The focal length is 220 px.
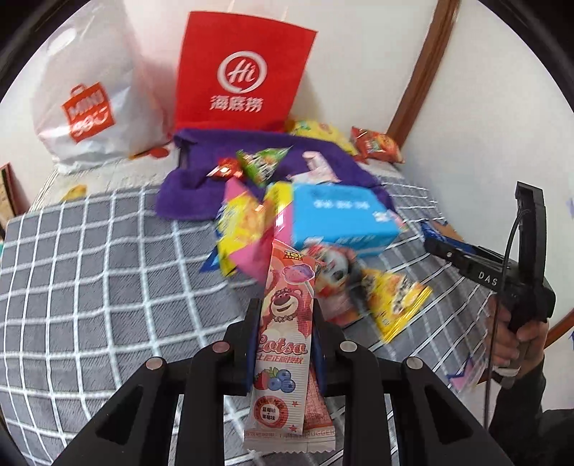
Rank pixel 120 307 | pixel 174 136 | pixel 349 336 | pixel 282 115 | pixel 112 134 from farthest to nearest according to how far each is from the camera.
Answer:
pixel 282 115 → pixel 174 136 → pixel 112 134 → pixel 349 336 → pixel 120 307

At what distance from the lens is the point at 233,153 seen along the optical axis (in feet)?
1.190

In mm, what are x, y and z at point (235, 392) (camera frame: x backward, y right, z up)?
(-63, -16, -49)

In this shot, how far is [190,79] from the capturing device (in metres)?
0.267

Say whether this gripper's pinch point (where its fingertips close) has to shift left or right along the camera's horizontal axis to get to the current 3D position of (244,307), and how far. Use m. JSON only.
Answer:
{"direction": "left", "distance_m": 0.035}

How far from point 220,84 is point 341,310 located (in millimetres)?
396

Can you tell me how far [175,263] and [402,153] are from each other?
80.1 centimetres

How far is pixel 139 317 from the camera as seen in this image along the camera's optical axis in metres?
0.162

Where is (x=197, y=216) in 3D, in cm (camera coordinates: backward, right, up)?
(-23.8, -9.8, 3.8)

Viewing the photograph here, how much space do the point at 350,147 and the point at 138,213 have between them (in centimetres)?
50.0

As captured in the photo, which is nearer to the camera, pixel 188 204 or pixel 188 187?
pixel 188 204

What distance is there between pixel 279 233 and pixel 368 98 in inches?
25.00

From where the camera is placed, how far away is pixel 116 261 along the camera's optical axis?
182 mm

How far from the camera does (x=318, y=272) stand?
0.185 metres

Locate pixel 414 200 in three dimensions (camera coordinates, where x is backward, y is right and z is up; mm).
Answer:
(-465, 325, 121)

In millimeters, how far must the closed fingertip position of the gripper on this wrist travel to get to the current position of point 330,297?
71

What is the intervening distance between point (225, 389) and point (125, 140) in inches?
15.73

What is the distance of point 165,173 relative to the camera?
11.56 inches

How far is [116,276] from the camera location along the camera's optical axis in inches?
6.81

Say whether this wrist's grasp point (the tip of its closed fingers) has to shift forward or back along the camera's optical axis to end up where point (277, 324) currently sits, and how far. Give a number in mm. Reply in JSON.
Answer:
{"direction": "back", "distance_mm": 34}

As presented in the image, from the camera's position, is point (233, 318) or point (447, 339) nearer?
point (233, 318)

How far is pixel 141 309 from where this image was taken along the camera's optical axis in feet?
0.546

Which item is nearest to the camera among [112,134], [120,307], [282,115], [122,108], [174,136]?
[120,307]

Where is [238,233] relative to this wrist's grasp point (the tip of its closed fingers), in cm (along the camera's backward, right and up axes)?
(-4.5, -3.6, 4.7)

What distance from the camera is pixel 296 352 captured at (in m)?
0.087

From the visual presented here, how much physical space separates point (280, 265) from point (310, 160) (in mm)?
316

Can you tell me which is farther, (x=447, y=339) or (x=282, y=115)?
(x=282, y=115)
